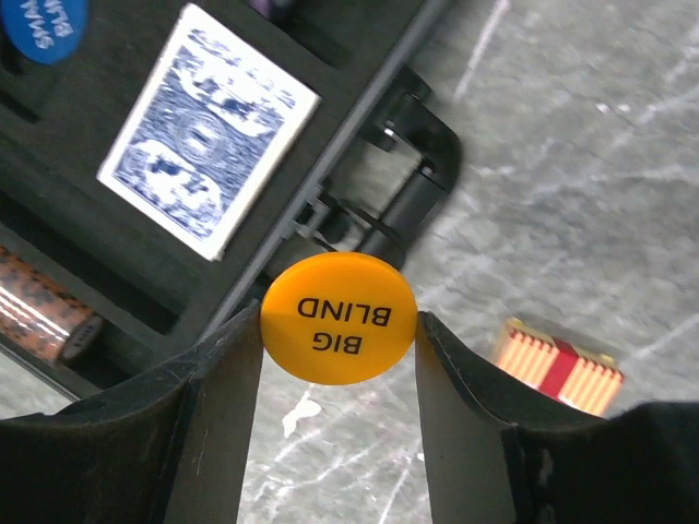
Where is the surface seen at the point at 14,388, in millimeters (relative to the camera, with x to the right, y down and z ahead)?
(-233, 88, 331)

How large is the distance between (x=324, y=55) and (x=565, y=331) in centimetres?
19.7

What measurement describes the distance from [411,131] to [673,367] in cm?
20.3

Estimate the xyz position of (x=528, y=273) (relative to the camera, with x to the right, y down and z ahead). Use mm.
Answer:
(100, 6, 264)

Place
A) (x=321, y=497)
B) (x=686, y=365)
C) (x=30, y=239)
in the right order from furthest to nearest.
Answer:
1. (x=321, y=497)
2. (x=686, y=365)
3. (x=30, y=239)

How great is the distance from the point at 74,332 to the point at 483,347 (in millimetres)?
222

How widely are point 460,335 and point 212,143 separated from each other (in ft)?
0.564

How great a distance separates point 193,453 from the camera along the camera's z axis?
0.264 ft

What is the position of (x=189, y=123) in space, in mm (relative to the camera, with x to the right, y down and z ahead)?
(-70, -61, 208)

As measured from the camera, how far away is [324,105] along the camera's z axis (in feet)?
0.667

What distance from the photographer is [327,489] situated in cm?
31.6

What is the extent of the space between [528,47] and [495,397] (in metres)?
0.215

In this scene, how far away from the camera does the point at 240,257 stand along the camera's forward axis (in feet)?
0.745

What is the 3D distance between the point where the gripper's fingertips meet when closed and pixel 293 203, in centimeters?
8.5

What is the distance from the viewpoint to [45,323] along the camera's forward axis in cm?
23.8

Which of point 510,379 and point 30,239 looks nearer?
point 510,379

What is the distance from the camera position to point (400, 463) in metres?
0.304

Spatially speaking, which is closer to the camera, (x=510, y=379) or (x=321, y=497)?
(x=510, y=379)

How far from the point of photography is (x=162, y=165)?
0.215 meters

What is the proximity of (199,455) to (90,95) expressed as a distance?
0.197 m

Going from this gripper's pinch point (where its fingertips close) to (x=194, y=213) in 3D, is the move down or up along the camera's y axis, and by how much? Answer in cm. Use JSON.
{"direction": "up", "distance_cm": 4.0}

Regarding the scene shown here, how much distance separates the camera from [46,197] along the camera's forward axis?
257 mm

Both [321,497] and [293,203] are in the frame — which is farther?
[321,497]

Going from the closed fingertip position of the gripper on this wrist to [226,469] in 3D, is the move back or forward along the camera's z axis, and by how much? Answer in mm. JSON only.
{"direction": "back", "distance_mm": 49}

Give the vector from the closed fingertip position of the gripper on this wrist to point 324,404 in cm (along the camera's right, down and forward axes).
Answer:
(-1.2, 7.2, 15.1)

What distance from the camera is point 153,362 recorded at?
250 millimetres

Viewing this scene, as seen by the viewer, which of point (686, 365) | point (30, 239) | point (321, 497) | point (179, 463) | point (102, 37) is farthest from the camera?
point (321, 497)
